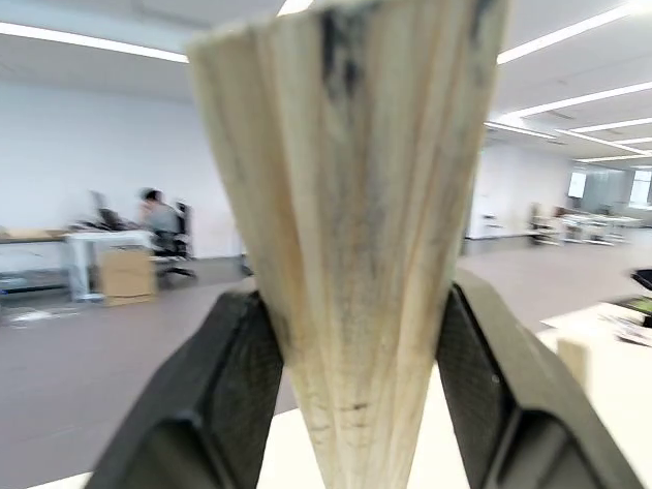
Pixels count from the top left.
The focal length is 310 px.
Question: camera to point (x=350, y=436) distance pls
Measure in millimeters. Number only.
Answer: 87

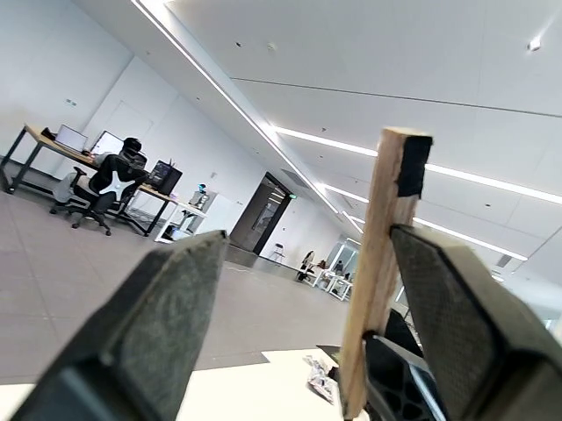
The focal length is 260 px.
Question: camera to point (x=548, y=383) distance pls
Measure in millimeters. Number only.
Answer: 42

